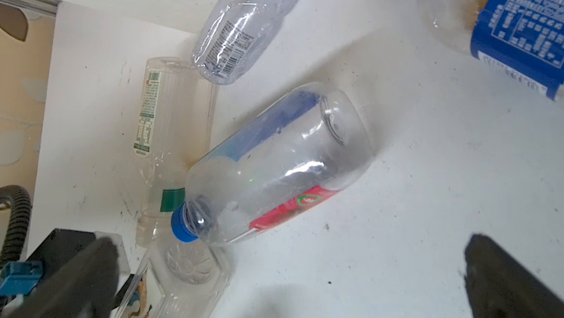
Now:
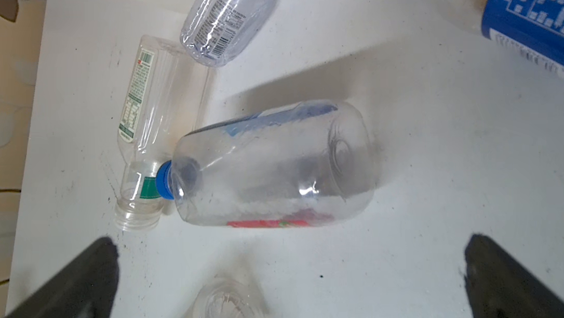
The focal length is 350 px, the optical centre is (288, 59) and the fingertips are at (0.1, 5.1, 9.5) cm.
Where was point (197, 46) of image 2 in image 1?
[208, 66]
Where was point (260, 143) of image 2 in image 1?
[269, 152]
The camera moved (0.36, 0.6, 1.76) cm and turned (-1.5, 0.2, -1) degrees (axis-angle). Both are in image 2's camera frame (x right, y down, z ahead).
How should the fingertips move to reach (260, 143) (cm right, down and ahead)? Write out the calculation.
Match in image 1: (269, 152)
Lens distortion: small
Without the rotation = (269, 152) rotated by (1.5, -0.2, 1) degrees = (266, 142)
Parallax in x = 266 - 260 = 6 px, too small to triangulate
Depth by eye ~ 20.1 cm
Right of the camera ~ -1.6 cm
Down from the camera ~ 4.5 cm
Offset = (right, down, depth) - fingertips = (-1.6, 4.5, 20.1) - (0.1, 5.1, 9.5) = (-1.7, -0.6, 10.6) cm
Between the fingers? no
